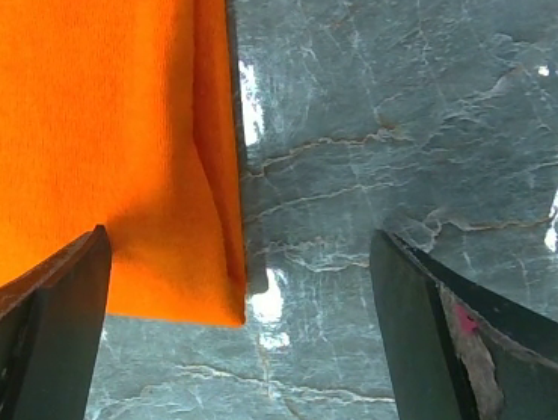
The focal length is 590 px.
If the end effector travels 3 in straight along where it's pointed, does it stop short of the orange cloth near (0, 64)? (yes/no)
no
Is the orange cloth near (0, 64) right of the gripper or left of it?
left
